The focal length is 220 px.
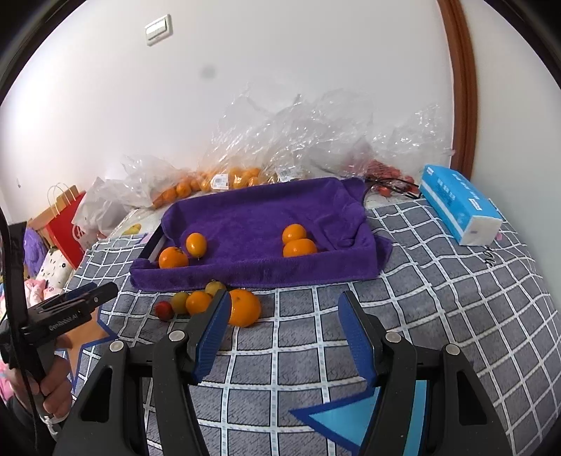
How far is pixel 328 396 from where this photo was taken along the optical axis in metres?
0.138

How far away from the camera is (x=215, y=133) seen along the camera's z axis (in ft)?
1.459

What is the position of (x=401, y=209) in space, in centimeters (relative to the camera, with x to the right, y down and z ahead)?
(19.3, -4.9, 31.9)

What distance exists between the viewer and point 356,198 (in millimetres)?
371

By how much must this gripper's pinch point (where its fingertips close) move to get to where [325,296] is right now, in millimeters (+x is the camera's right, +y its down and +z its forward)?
(43, 26, 97)

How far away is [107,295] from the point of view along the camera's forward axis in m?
0.172

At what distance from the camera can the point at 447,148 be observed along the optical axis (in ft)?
1.141

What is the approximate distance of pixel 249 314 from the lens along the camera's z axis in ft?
0.661

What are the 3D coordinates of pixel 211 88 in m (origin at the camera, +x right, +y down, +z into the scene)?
(-0.184, -0.378, 0.424)

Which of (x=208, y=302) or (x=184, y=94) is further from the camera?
(x=184, y=94)

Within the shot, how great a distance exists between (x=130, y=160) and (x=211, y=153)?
0.654ft

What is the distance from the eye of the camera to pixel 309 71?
0.391 m

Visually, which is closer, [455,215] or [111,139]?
[455,215]

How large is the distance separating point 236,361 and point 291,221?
0.744 ft

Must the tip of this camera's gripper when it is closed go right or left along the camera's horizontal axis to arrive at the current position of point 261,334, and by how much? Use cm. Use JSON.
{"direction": "left", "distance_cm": 2.4}

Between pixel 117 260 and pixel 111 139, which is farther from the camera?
pixel 111 139

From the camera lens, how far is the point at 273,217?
360 millimetres

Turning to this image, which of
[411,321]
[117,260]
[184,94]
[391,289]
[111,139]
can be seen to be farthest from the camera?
[111,139]

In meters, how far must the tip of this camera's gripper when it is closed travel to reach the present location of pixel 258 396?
0.098

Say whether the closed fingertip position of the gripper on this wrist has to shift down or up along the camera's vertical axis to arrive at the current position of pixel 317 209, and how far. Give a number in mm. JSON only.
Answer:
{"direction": "up", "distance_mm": 87}

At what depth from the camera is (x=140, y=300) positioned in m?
0.249

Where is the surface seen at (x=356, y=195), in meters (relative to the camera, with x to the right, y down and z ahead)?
(0.131, -0.081, 0.378)

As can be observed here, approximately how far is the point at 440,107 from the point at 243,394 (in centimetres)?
70.5

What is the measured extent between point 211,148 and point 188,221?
0.196 m

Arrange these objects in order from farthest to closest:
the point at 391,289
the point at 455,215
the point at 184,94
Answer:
the point at 184,94, the point at 455,215, the point at 391,289

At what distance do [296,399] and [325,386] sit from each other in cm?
2.6

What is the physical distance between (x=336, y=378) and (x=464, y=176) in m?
0.625
